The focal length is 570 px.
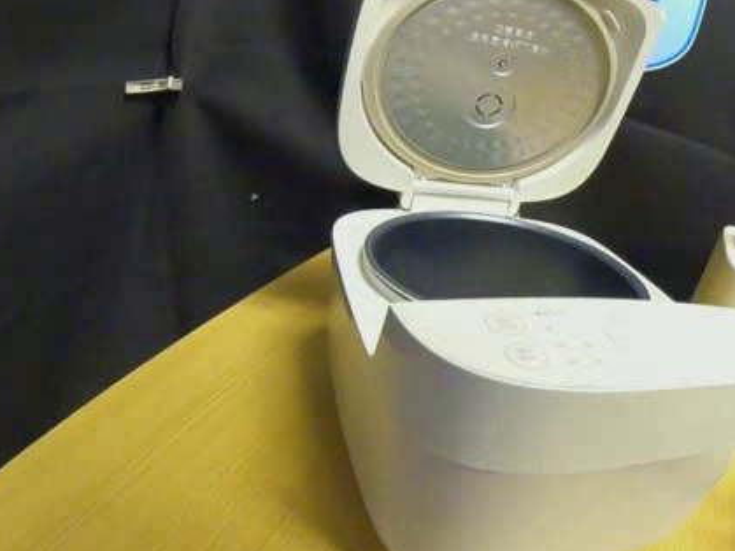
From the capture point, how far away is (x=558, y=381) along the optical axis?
0.626ft

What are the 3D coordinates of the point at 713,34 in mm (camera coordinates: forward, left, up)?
(602, -437, 411)

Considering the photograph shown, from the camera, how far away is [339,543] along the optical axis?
0.310 metres

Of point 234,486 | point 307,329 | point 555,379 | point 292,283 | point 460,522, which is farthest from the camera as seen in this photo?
point 292,283

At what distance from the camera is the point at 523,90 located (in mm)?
427

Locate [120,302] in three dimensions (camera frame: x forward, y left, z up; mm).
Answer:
(915, 432, -33)

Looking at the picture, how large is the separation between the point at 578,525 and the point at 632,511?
32mm

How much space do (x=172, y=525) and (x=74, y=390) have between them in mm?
661

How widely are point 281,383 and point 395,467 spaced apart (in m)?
0.244

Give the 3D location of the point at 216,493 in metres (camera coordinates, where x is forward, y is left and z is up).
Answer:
(0.343, 0.107, -0.160)

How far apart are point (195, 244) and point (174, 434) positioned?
1.973ft

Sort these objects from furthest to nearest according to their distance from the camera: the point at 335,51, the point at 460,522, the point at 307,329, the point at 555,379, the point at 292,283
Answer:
the point at 335,51
the point at 292,283
the point at 307,329
the point at 460,522
the point at 555,379

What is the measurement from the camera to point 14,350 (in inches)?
29.02

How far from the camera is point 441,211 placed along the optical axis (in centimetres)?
47.5

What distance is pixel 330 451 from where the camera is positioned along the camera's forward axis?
0.393 metres

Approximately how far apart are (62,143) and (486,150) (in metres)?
0.630

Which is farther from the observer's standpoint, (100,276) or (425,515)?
(100,276)

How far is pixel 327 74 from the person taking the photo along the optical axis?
82.6cm

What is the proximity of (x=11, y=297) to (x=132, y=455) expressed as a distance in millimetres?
513

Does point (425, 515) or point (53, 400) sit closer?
point (425, 515)

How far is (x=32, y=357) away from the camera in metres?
0.769

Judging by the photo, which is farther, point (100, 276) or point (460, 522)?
point (100, 276)

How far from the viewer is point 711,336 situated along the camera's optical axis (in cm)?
22.4
